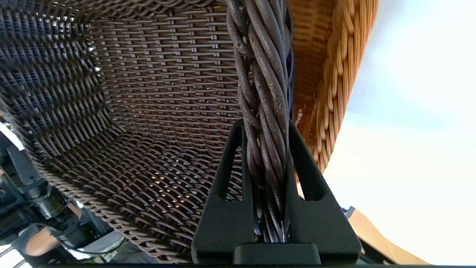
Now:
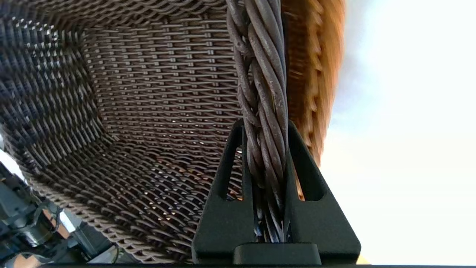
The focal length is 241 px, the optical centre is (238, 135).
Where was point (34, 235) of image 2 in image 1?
[47, 207]
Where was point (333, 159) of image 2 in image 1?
[349, 128]
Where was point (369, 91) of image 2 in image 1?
[392, 52]
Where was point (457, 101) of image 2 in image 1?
out of view
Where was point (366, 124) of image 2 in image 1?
[386, 89]
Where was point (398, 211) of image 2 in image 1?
[415, 182]
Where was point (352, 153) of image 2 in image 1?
[371, 121]
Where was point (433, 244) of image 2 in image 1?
[451, 216]
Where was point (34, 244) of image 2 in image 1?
[46, 216]
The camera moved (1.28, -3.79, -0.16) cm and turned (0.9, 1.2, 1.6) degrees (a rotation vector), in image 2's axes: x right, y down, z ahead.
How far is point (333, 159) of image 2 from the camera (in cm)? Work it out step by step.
Match in image 1: (349, 128)
Lens distortion: small
With the camera's turn undone = (349, 128) rotated by (-0.9, -1.2, -1.6) degrees = (343, 129)
Disparity in y = 129 - 159 = -30 px
Pixels from centre = 129 - 135 = -6 px
Depth = (focal length * move down - pixels from centre * move ahead) / disparity = (241 * (-3.79) - (-6) * (-0.16)) / (-30) = (-913.39 - 0.96) / (-30) = -914.35 / (-30) = 30.5 cm
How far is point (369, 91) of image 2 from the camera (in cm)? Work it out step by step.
Match in image 1: (392, 52)
Lens distortion: small
With the camera's turn undone = (392, 52) rotated by (-0.9, -1.2, -1.6) degrees = (382, 53)
Disparity in y = 53 - 91 = -38 px
Pixels from centre = 53 - 135 = -82 px
Depth = (focal length * move down - pixels from centre * move ahead) / disparity = (241 * (-3.79) - (-82) * (-0.16)) / (-38) = (-913.39 - 13.12) / (-38) = -926.51 / (-38) = 24.4 cm
